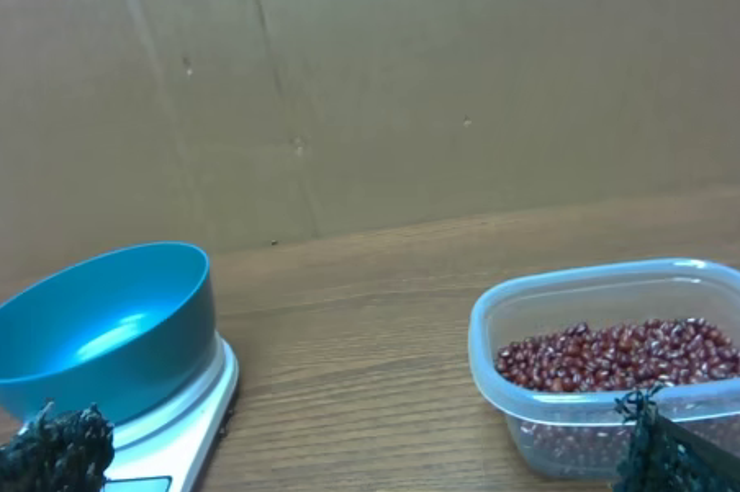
If I poke the blue bowl at pixel (126, 352) on its right side, will it slide toward the centre of the photo? no
Hooking the blue bowl at pixel (126, 352) and towing it leftward across the picture would take it which way, away from the centre or toward the centre? away from the centre
